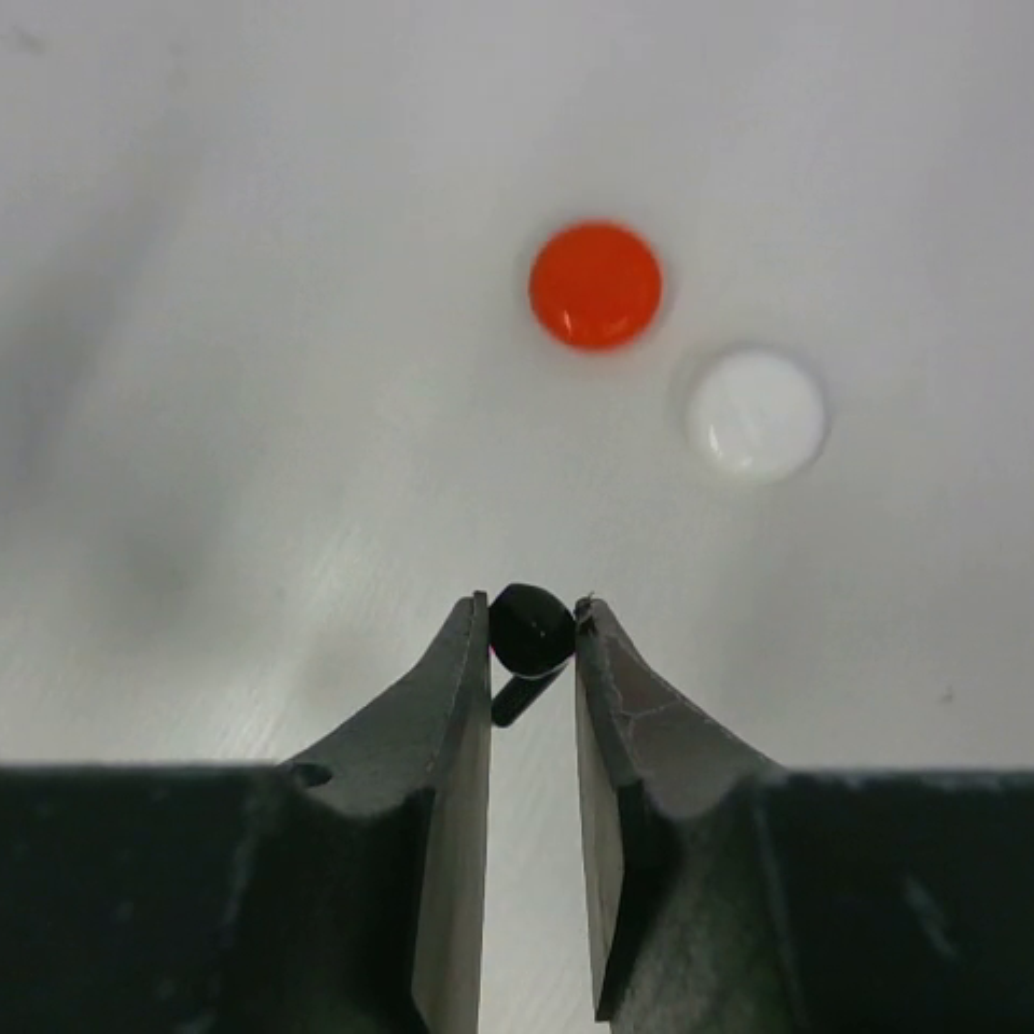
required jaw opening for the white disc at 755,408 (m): 0.05
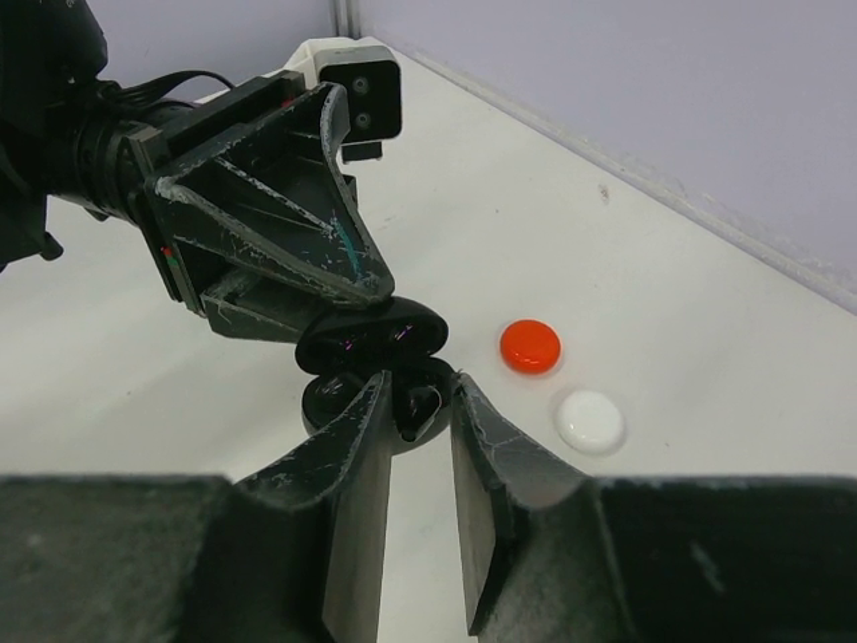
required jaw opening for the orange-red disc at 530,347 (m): 0.05
